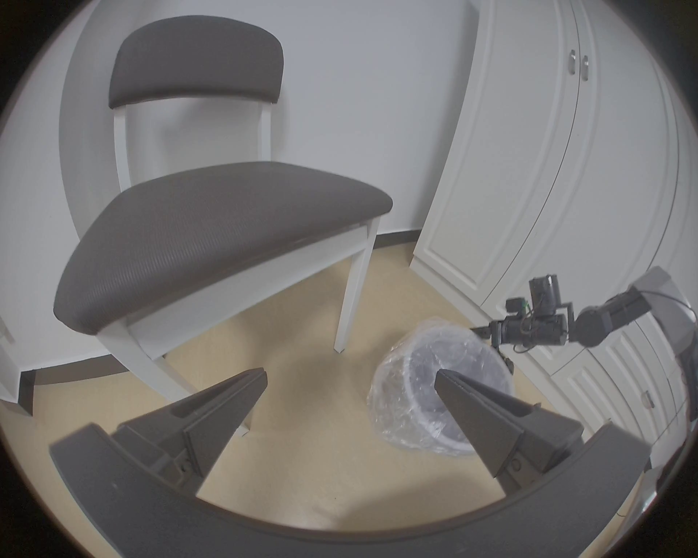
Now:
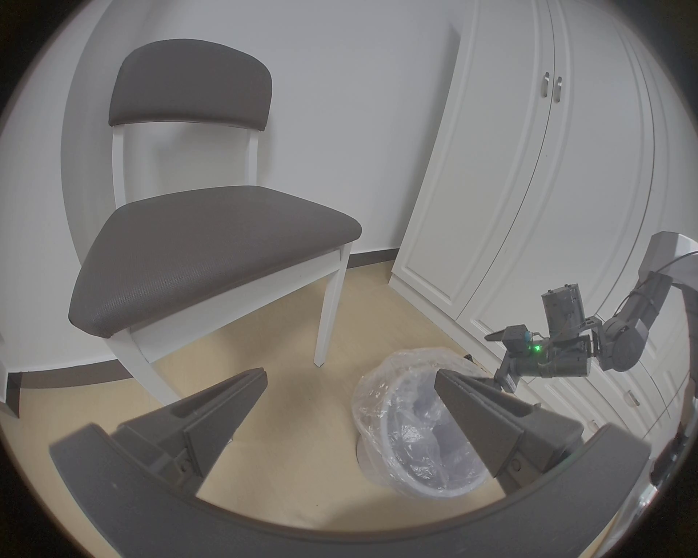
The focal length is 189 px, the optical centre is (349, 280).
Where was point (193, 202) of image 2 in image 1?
[201, 179]
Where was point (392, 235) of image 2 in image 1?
[415, 215]
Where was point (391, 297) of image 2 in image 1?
[413, 280]
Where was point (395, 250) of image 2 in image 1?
[417, 231]
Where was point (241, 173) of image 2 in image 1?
[254, 149]
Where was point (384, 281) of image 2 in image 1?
[405, 264]
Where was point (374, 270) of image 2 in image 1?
[395, 252]
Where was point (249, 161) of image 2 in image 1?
[261, 137]
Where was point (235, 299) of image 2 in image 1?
[248, 283]
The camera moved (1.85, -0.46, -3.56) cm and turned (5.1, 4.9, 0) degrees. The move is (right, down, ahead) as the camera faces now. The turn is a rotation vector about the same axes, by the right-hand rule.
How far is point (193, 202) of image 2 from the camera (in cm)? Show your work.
Same point in image 1: (201, 179)
Lens distortion: too large to triangulate
Depth by eye ≈ 25.2 cm
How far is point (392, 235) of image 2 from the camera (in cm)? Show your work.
Same point in image 1: (415, 215)
Lens distortion: small
Corrected for the turn = (415, 215) rotated by (-5.1, -4.9, 0) degrees = (396, 235)
Parallax in x = 396 - 392 = 4 px, too small to triangulate
Depth by eye ≈ 115.2 cm
